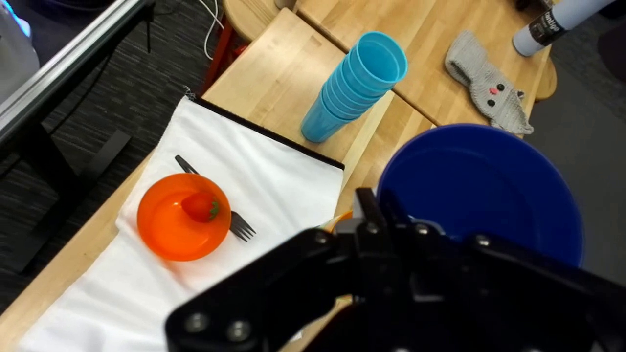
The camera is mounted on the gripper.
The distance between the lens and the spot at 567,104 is 245.7 cm.
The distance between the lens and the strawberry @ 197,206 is 49.6 cm.
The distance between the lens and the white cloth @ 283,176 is 59.8 cm.
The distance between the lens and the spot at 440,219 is 21.1 cm.
